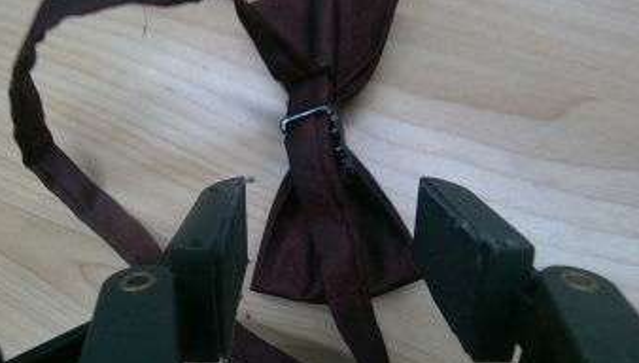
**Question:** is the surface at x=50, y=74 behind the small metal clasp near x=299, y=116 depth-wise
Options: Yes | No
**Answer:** Yes

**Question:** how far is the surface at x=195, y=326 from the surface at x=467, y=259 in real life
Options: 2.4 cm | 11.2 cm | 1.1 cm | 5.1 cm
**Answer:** 5.1 cm

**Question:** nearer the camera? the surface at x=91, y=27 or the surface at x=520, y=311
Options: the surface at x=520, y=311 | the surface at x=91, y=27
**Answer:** the surface at x=520, y=311

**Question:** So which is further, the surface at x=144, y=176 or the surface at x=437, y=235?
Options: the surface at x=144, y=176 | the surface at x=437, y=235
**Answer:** the surface at x=144, y=176

